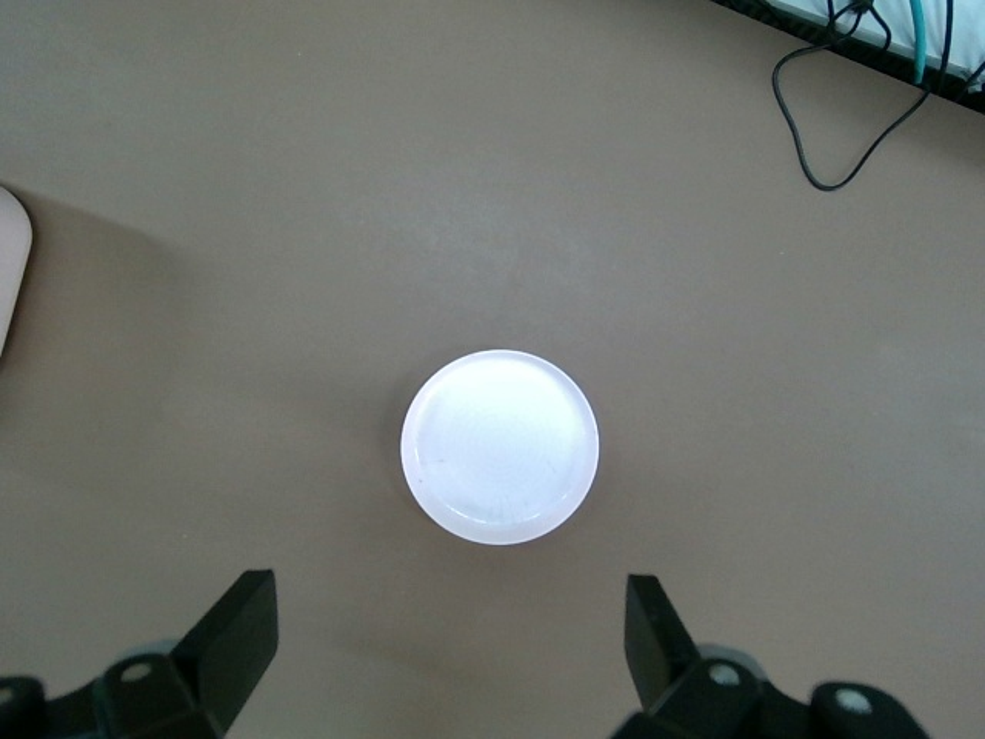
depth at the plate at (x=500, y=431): 56.7 cm.
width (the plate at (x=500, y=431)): 18.5 cm.
